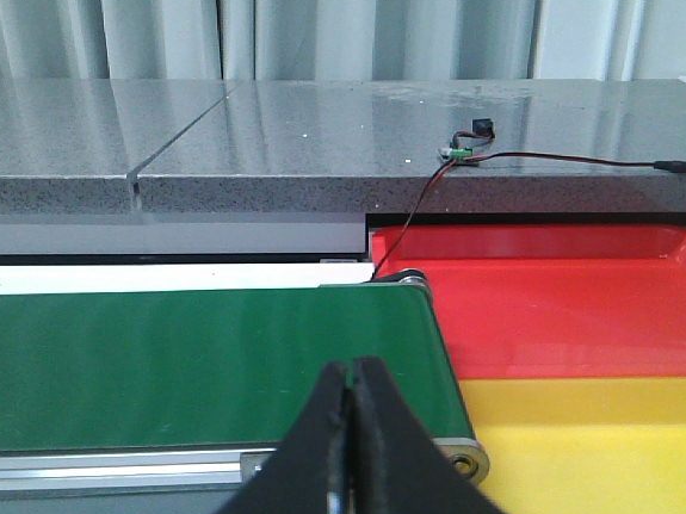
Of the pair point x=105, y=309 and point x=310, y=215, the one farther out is point x=310, y=215.
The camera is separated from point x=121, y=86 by 1.021 m.
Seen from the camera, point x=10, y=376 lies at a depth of 0.322 m.
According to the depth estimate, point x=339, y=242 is 0.598 m from the camera.
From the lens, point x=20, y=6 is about 1.166 m away.
